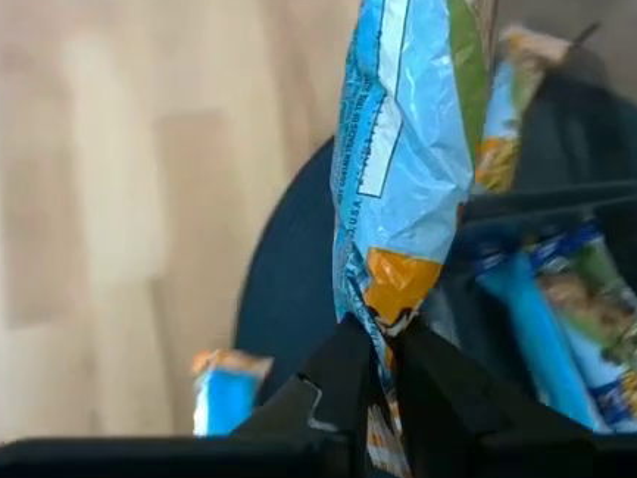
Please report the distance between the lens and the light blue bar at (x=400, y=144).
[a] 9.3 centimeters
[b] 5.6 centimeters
a
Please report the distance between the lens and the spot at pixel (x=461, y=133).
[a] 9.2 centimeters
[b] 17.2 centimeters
a
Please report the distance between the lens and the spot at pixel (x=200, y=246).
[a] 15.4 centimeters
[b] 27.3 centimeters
b
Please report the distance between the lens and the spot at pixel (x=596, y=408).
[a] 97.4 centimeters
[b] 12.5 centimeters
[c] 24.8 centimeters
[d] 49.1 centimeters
c
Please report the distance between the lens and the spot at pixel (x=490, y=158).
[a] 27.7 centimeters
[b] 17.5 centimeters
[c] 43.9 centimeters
a
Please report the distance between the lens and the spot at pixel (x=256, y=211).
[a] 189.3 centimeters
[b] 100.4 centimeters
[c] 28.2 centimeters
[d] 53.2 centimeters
c
